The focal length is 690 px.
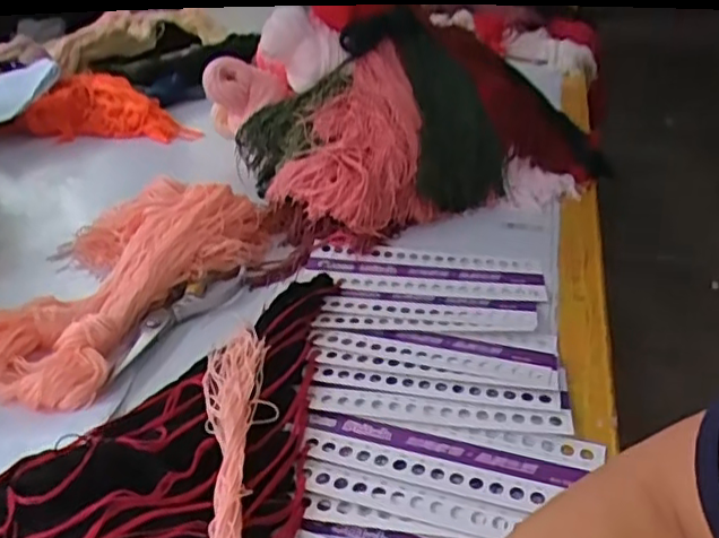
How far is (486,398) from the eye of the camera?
549 millimetres

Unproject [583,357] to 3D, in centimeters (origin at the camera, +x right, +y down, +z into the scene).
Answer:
(19.4, 7.7, 59.8)

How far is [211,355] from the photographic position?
0.578 metres

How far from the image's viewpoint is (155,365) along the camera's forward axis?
1.967ft

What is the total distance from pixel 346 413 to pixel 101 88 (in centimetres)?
90.2

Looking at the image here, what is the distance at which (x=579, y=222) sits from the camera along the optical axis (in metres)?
0.844

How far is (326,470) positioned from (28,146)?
2.835 ft

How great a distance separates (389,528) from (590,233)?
48.0 centimetres

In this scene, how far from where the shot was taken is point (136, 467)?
0.445m

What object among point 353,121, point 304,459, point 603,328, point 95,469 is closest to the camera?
point 95,469

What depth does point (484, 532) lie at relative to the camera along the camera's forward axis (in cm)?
43.4

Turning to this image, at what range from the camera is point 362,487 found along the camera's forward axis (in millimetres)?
471

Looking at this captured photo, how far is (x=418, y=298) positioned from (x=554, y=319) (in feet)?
0.429

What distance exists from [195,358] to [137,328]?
3.12 inches

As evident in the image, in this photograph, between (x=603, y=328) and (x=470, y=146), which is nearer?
(x=603, y=328)

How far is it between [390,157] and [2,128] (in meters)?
0.679

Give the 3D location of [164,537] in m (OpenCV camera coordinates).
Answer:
(-0.111, 0.153, 0.395)

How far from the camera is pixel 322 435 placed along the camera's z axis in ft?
1.690

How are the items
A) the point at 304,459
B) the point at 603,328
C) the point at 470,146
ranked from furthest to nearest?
the point at 470,146 → the point at 603,328 → the point at 304,459

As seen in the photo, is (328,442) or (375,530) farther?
(328,442)

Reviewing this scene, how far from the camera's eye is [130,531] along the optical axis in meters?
0.395

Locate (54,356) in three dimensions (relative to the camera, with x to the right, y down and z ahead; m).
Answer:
(-0.253, 0.073, 0.574)

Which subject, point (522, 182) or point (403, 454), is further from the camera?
point (522, 182)
